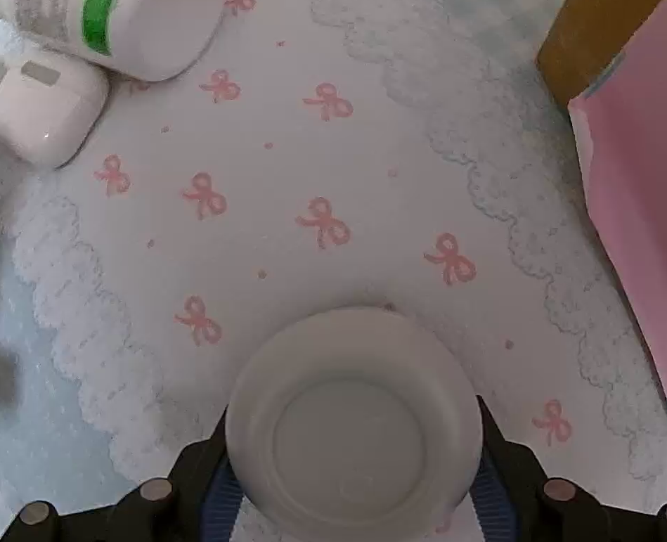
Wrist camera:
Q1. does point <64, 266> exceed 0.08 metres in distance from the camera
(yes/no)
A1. yes

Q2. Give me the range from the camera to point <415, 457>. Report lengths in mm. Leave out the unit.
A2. 84

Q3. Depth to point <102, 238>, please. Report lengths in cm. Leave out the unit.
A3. 12.1

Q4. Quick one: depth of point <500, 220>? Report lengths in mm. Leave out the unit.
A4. 114

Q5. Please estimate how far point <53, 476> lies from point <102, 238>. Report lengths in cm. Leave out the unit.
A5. 8.5

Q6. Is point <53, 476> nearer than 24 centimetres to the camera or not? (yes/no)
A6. yes

